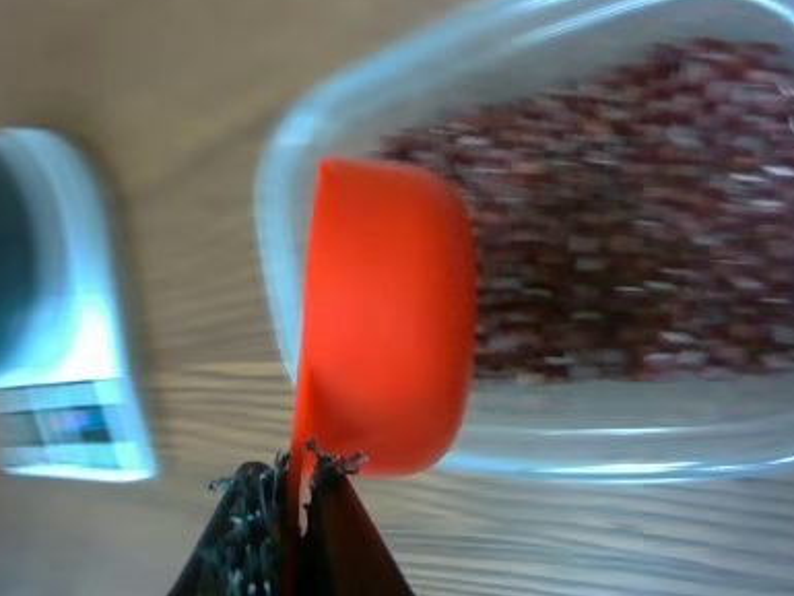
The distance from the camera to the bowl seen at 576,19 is 15.8 cm.
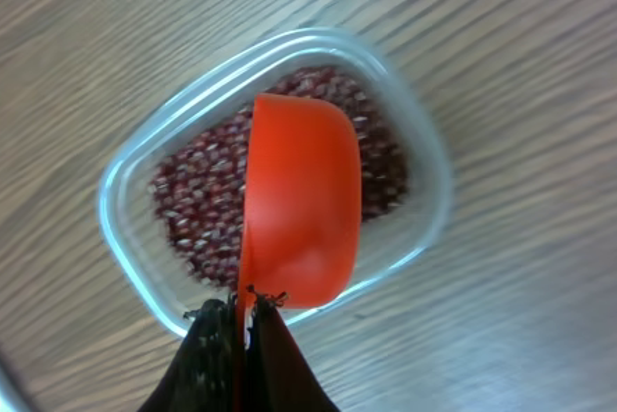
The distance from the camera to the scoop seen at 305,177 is 10.6 cm.
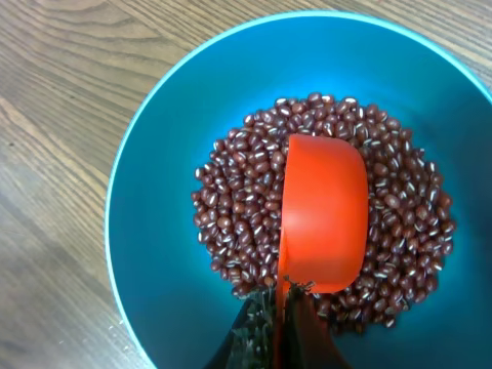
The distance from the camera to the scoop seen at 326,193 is 11.0 cm.
